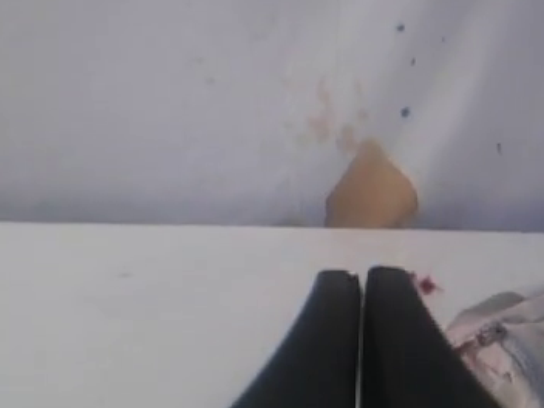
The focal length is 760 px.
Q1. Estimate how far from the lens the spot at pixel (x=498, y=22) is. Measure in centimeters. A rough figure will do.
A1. approx. 81 centimeters

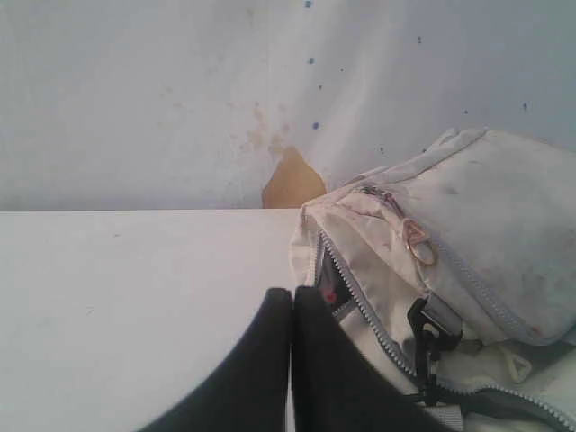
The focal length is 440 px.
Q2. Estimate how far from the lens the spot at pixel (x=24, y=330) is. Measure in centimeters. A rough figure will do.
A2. approx. 48 centimeters

